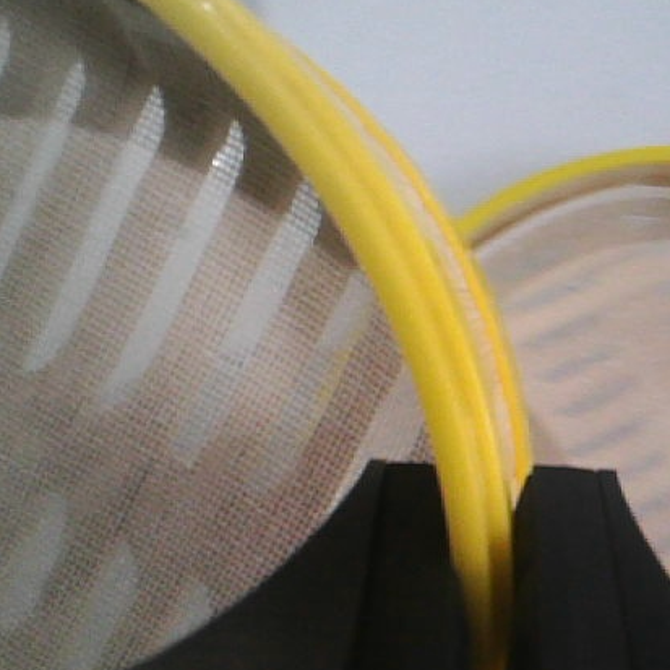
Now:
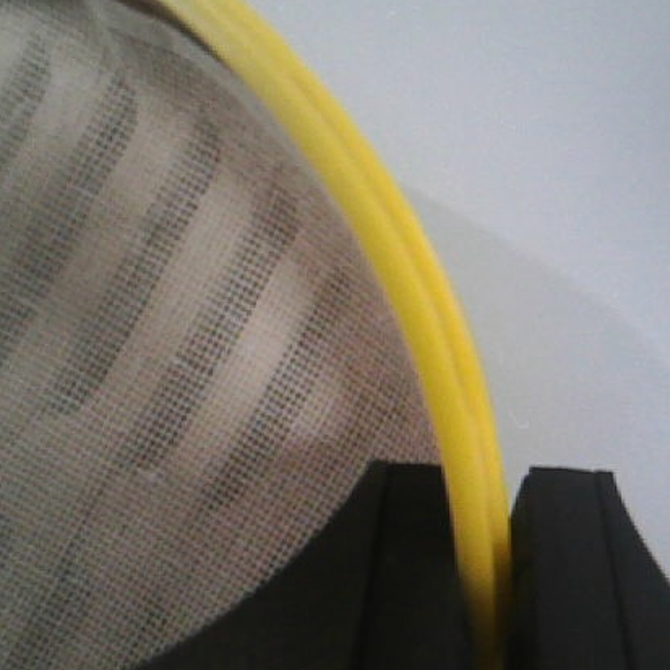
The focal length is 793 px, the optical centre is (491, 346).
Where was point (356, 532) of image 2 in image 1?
on the gripper
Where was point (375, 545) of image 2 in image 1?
on the gripper
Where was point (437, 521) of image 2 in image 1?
on the gripper
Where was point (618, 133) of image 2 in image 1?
out of view
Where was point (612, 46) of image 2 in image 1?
out of view
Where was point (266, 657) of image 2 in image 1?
on the gripper
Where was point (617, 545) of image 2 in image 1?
on the gripper
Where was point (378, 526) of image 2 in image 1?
on the gripper
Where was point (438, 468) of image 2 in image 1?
on the gripper
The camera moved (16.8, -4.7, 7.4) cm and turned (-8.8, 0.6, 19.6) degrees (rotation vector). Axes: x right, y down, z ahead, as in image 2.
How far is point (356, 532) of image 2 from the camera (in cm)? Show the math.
Match in image 1: it moves with the camera, so can't triangulate
Estimated depth ≈ 9.3 cm
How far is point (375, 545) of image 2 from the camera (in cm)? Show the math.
Match in image 1: it moves with the camera, so can't triangulate
Estimated depth ≈ 9.1 cm
